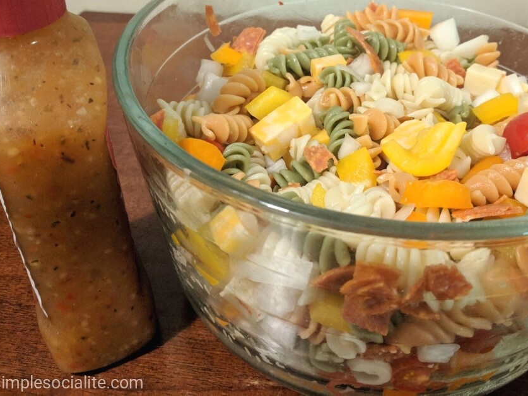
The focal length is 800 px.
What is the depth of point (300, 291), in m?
0.270
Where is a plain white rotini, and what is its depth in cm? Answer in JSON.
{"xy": [400, 259], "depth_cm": 25.0}
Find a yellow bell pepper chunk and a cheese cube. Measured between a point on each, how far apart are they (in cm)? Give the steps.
Yellow bell pepper chunk: at (427, 150), depth ≈ 33.3 cm
Cheese cube: at (283, 127), depth ≈ 35.1 cm
Offset in the image plane ≈ 6.1 cm
Depth offset = 35.1 - 33.3 = 1.8 cm
Distance = √(offset in the image plane² + depth offset²) = √(6.1² + 1.8²) = 6.4 cm
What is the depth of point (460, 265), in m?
0.254
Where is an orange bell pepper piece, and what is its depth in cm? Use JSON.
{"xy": [437, 195], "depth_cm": 31.2}
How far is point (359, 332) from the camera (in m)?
0.273
